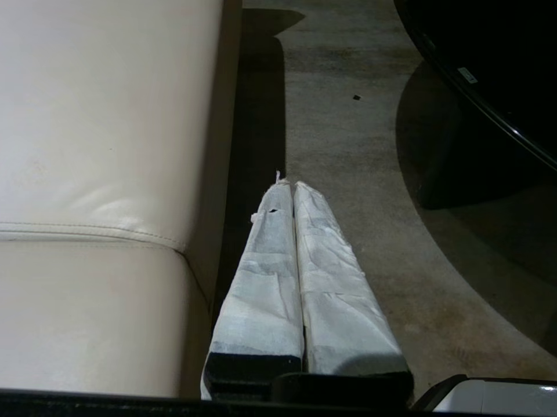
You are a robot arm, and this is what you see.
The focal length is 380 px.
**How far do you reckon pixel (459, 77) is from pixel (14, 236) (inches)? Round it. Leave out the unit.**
18

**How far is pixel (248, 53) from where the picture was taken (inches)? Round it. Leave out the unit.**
42

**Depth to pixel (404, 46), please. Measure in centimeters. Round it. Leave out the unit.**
110

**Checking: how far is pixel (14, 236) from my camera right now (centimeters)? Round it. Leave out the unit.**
31

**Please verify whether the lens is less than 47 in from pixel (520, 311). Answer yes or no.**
yes

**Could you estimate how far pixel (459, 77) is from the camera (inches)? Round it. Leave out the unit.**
16

